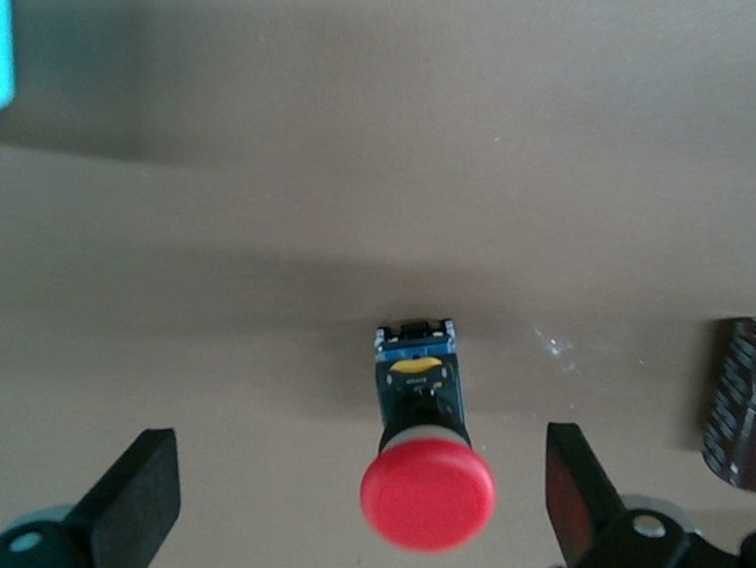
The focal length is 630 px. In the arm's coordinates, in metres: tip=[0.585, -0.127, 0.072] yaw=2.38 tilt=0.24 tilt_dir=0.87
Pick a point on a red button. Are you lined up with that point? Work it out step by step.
Red button: pixel (424, 494)
Spot straight below the gripper: (373, 301)
Gap right in the picture ≈ 0.016 m
Gap up in the picture ≈ -0.019 m
Picture right, in the arm's axes = (cos(yaw), sin(yaw)) = (cos(2.38), sin(2.38)) = (-0.724, 0.690)
Picture up, in the arm's axes = (-sin(yaw), cos(yaw)) = (-0.690, -0.724)
Move = gap right × picture right + gap up × picture up = 0.016 × (-0.724, 0.690) + (-0.019) × (-0.690, -0.724) = (0.002, 0.025) m
Target = tip + move = (0.585, -0.127) + (0.002, 0.025) = (0.587, -0.102) m
Distance to move = √(0.002² + 0.025²) = 0.025 m
Lined up (within 0.02 m)? 0.025 ≥ 0.02, so no
